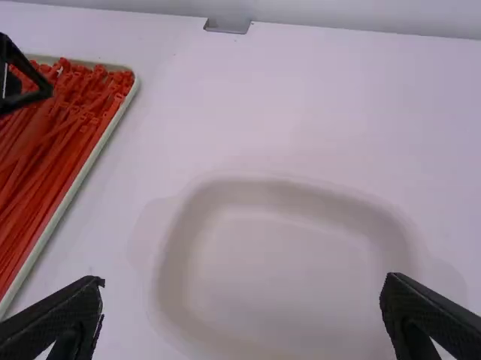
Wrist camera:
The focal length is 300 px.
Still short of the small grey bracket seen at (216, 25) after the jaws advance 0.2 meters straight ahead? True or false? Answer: True
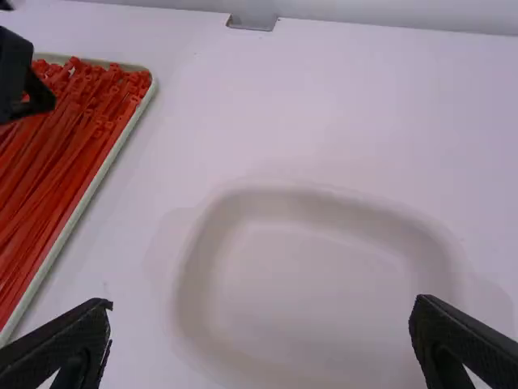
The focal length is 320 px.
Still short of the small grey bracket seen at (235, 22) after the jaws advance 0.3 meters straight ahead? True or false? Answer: True
